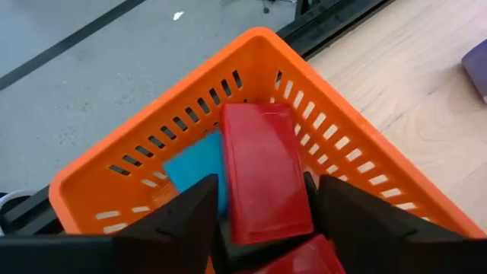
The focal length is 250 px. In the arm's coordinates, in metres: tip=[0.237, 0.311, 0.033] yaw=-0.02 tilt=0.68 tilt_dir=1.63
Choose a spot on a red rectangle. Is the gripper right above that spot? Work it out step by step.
Red rectangle: pixel (262, 171)
Spot straight below the gripper: (268, 182)
Offset right in the image ~ -0.002 m
Offset up in the image ~ 0.004 m
Image right, in the arm's axes = (cos(yaw), sin(yaw)) = (cos(-0.02), sin(-0.02)) = (1.000, -0.020)
Image up, in the arm's axes = (-sin(yaw), cos(yaw)) = (0.020, 1.000)
Move = offset right * image right + offset up * image up = -0.002 * (1.000, -0.020) + 0.004 * (0.020, 1.000) = (-0.002, 0.004) m
New position = tip + move = (0.237, 0.311) + (-0.002, 0.004) = (0.235, 0.315) m
Length of the move = sqrt((-0.002)**2 + 0.004**2) = 0.004 m
Lined up (within 0.02 m)? 0.004 < 0.02, so yes
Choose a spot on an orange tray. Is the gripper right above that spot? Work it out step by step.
Orange tray: pixel (138, 153)
Spot straight below the gripper: (268, 182)
Offset right in the image ~ -0.057 m
Offset up in the image ~ 0.012 m
Image right, in the arm's axes = (cos(yaw), sin(yaw)) = (cos(-0.02), sin(-0.02)) = (1.000, -0.020)
Image up, in the arm's axes = (-sin(yaw), cos(yaw)) = (0.020, 1.000)
Move = offset right * image right + offset up * image up = -0.057 * (1.000, -0.020) + 0.012 * (0.020, 1.000) = (-0.057, 0.013) m
New position = tip + move = (0.237, 0.311) + (-0.057, 0.013) = (0.180, 0.324) m
Length of the move = sqrt((-0.057)**2 + 0.013**2) = 0.058 m
Lined up (within 0.02 m)? 0.058 >= 0.02, so no
